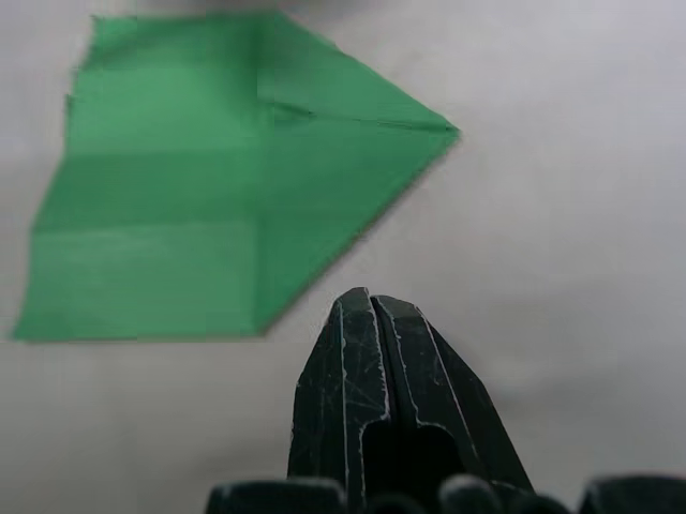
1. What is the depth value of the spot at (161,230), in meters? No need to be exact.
I'd estimate 0.13 meters.
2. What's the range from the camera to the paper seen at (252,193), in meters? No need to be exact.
It's about 0.13 meters away.
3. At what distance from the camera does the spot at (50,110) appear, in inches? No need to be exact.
Estimated at 6 inches.
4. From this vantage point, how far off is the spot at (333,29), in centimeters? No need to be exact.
Its depth is about 16 centimeters.
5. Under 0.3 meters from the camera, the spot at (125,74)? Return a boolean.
True
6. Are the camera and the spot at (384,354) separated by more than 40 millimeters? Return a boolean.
True
